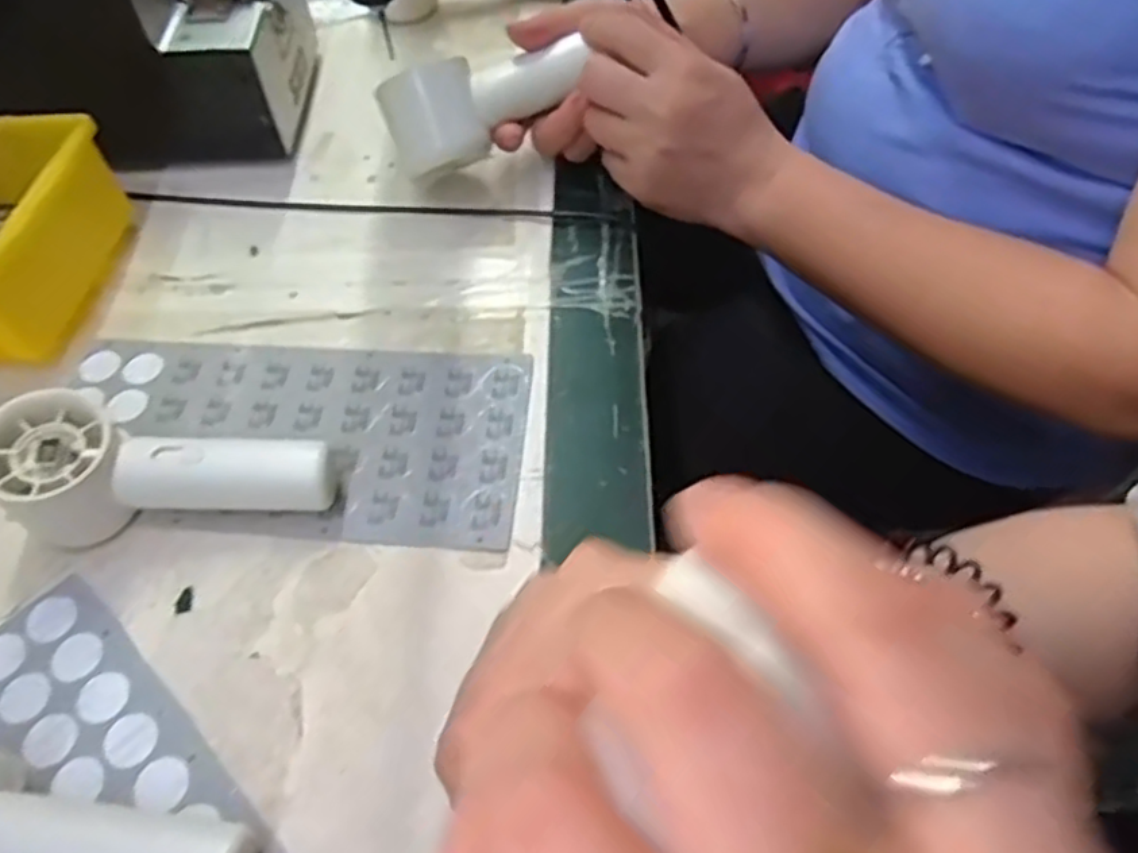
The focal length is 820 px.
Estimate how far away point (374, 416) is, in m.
0.414
